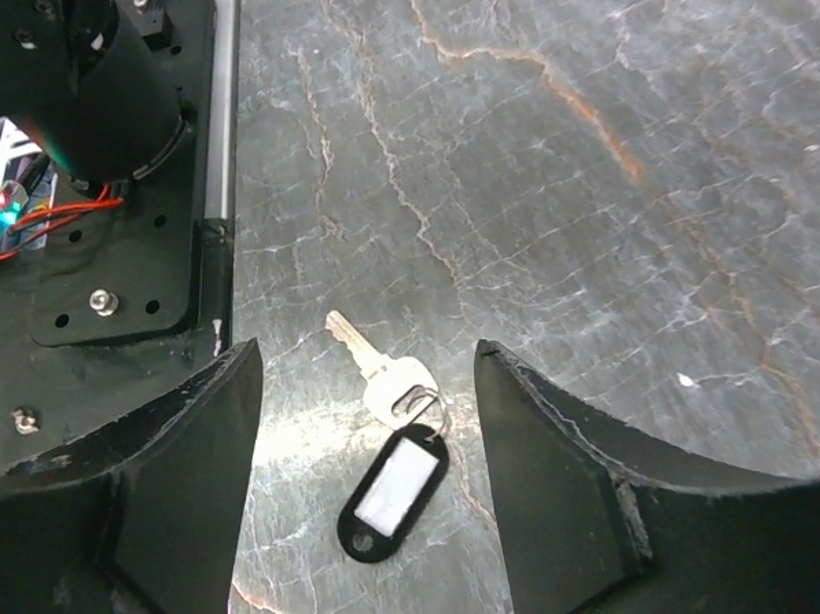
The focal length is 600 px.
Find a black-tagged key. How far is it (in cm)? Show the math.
Position in the image: (407, 473)
Opposite edges: (351, 557), (433, 432)
Apparent span = √((433 − 351)² + (557 − 432)²) = 149 px
Physical span ≈ 4.8 cm
Depth = focal length × physical span ÷ apparent span = 600 × 4.8 ÷ 149 = 19.3 cm
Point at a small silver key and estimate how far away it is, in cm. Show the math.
Position in the image: (394, 377)
Opposite edges: (327, 318), (421, 412)
Apparent span = √((421 − 327)² + (412 − 318)²) = 133 px
Physical span ≈ 5.0 cm
Depth = focal length × physical span ÷ apparent span = 600 × 5.0 ÷ 133 = 22.6 cm
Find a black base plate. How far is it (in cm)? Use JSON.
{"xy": [122, 250], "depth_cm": 24.8}
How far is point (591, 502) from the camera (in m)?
0.071
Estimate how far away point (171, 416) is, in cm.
9.5
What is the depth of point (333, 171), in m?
0.258
